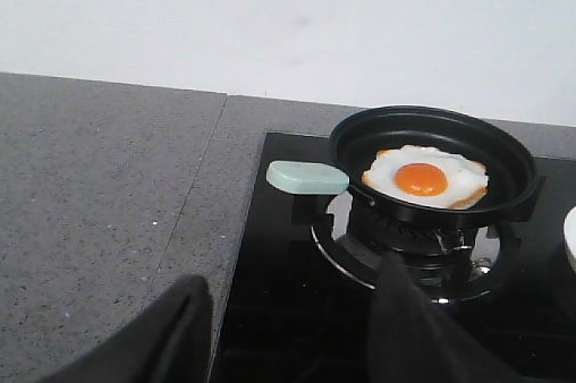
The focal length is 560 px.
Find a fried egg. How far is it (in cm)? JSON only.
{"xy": [420, 175], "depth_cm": 44.1}
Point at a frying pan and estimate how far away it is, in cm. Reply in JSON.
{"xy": [372, 129], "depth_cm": 50.1}
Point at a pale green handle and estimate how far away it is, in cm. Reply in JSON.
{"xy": [294, 177], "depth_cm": 34.7}
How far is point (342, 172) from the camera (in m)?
0.39
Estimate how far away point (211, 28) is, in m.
0.67
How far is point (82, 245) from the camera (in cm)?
46.0
